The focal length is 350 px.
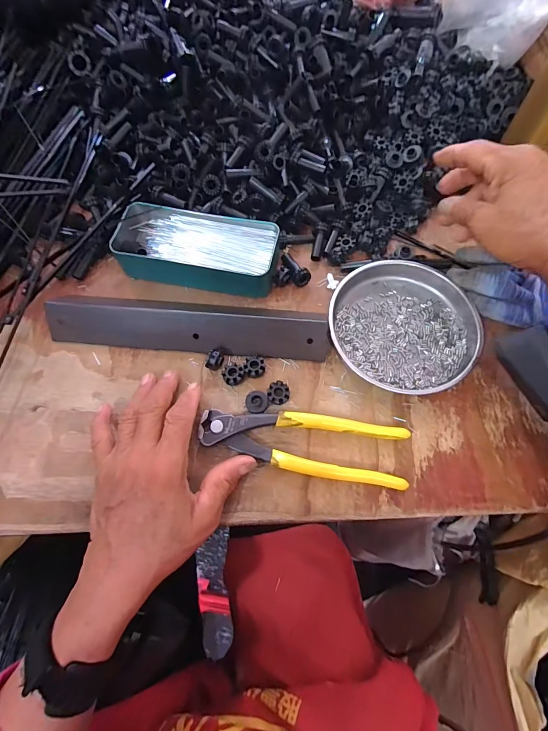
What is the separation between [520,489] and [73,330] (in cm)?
40.6

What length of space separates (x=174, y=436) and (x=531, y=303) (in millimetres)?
321

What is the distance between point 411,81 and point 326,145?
0.381 feet

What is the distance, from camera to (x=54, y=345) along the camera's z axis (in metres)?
0.338

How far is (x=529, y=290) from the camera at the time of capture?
0.313 metres

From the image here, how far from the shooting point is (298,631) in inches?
13.76

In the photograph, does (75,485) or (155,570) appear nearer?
(155,570)

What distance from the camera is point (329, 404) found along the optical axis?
0.305 metres

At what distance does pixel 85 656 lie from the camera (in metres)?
0.228

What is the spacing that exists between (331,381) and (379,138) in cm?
29.0

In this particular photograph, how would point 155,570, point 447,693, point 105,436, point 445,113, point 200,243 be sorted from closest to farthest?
point 155,570
point 105,436
point 200,243
point 445,113
point 447,693

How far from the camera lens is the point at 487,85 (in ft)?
1.291

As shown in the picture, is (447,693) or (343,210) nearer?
(343,210)

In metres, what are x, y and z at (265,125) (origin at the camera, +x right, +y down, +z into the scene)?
(-0.008, -0.245, 0.363)

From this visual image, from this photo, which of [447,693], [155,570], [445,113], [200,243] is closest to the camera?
[155,570]

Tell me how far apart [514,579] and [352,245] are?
0.443 metres

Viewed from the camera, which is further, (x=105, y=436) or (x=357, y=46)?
(x=357, y=46)

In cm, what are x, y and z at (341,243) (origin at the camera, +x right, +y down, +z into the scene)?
(6.9, -12.4, 35.9)

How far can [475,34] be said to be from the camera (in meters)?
0.402

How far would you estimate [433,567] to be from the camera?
496mm

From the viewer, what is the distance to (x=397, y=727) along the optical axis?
1.124 feet

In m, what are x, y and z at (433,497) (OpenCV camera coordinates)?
(0.123, 0.102, 0.274)

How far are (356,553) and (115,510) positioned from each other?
559mm
